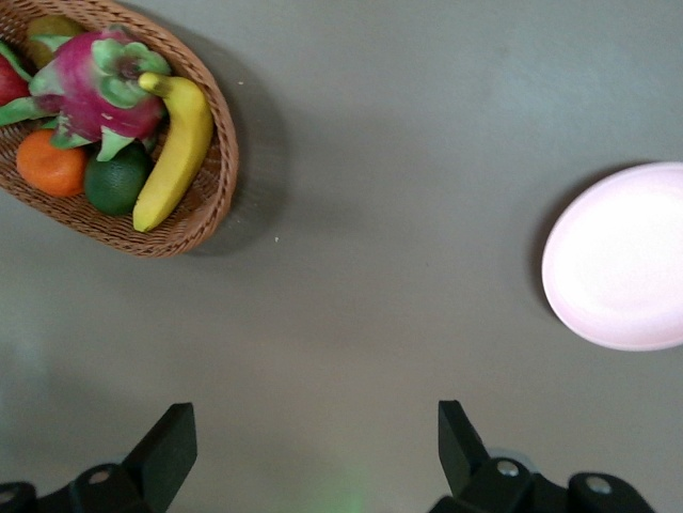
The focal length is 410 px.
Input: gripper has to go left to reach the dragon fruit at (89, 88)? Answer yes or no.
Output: Yes.
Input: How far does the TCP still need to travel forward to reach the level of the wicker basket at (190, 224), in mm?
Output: Around 310mm forward.
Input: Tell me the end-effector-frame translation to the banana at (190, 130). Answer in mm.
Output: You'd move 140mm left, 157mm up and 268mm forward.
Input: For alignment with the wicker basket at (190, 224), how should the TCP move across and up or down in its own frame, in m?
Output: Shift 0.159m left and 0.062m up.
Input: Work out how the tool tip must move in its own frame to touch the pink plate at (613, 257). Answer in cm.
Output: It's 29.3cm right, 3.0cm up and 26.5cm forward.
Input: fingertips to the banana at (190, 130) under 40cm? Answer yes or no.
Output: Yes.
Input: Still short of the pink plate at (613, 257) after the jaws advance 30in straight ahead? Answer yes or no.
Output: No.
